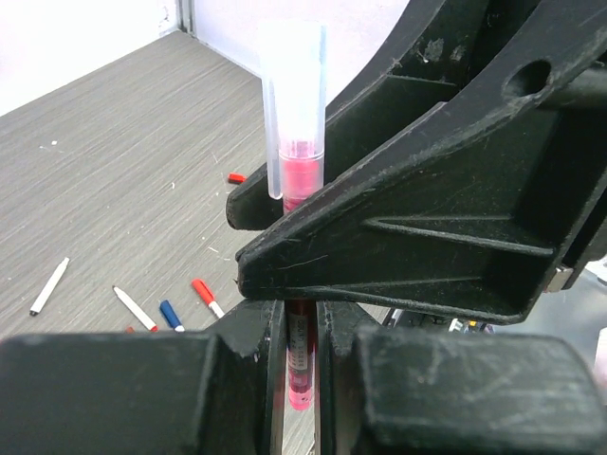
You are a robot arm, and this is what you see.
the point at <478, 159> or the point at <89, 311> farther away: the point at <89, 311>
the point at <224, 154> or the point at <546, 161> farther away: the point at <224, 154>
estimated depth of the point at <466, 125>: 3 in
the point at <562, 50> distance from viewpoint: 3 in
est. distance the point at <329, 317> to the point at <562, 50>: 3 in
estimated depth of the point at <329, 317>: 4 in
